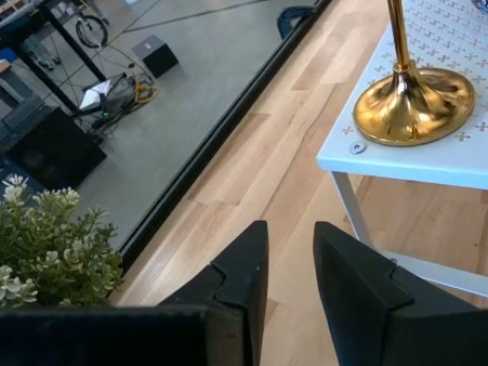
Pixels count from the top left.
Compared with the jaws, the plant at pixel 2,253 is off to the left.
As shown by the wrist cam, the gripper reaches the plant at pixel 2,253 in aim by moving down.
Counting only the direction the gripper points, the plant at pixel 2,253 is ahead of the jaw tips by one hundred eighteen millimetres.
